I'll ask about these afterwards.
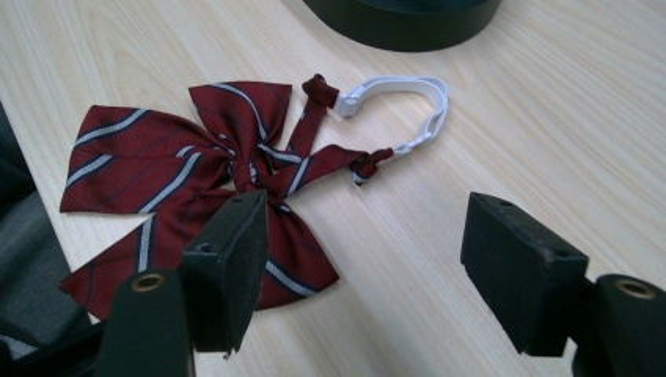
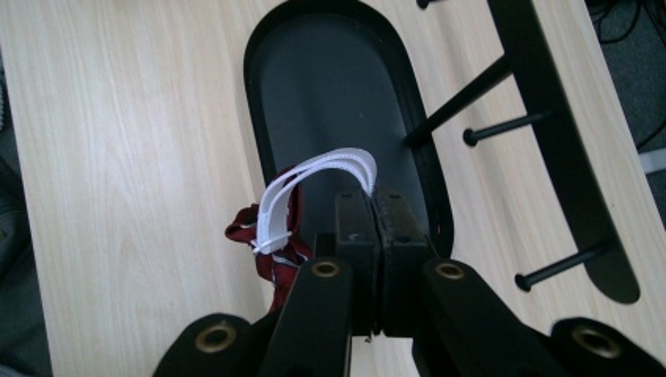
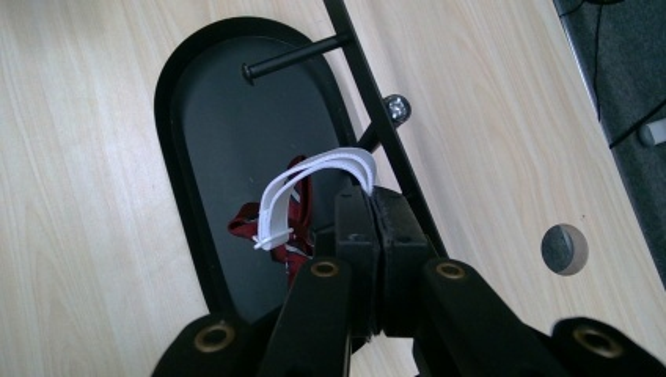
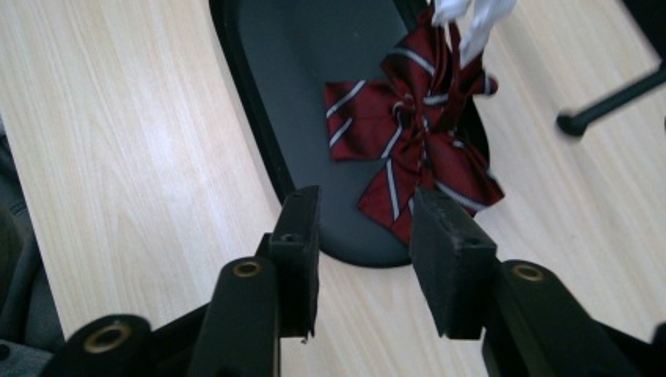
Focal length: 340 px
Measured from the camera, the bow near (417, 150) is 0.25 m away.
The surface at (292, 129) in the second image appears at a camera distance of 0.32 m.
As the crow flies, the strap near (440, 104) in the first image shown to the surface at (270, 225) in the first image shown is 0.12 m.
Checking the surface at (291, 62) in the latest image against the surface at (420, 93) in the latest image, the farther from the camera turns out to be the surface at (291, 62) in the latest image.
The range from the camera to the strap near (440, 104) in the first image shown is 0.20 m.
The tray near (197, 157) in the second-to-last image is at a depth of 0.30 m.
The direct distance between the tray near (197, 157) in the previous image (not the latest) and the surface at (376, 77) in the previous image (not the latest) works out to 0.18 m.
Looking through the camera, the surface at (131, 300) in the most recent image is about 0.26 m away.
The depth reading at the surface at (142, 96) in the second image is 0.31 m.
